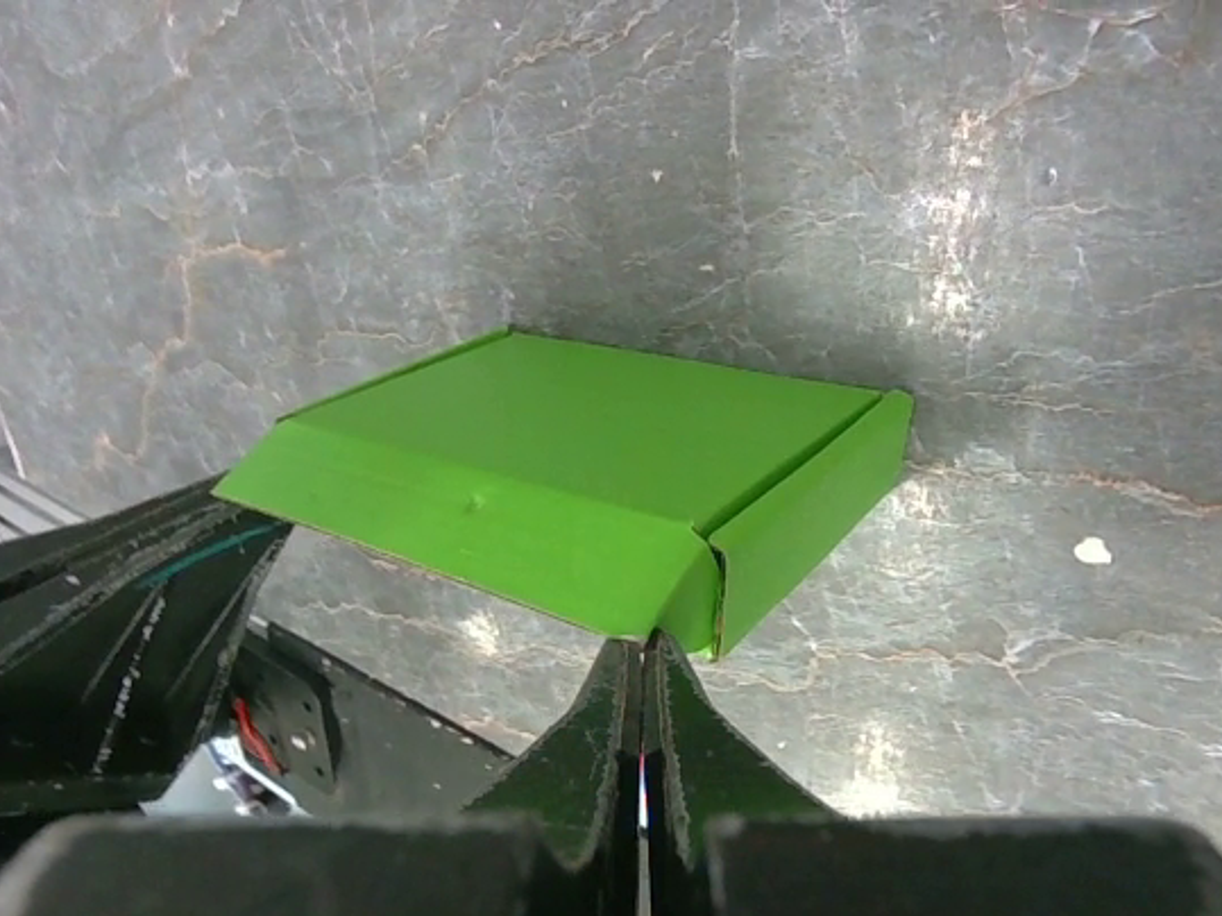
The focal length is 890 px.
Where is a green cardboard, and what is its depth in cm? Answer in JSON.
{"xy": [629, 493], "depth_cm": 16.1}
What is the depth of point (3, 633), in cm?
17.9
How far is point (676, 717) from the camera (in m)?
0.104
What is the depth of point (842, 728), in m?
0.249
